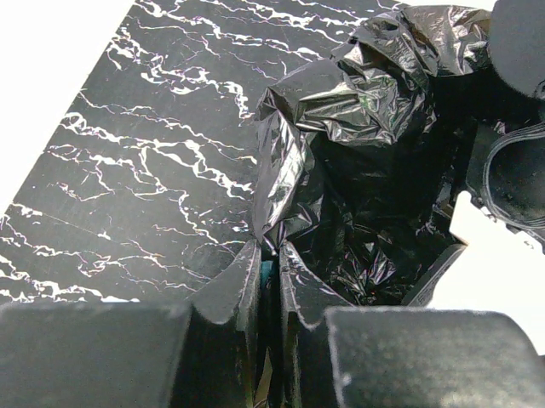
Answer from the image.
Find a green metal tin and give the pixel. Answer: This image doesn't seem to have a green metal tin in it.
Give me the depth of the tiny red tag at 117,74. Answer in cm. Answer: I can't spot any tiny red tag.
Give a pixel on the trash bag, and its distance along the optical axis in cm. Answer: 375,127, 15.3 cm
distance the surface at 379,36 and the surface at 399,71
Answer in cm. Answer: 2.0 cm
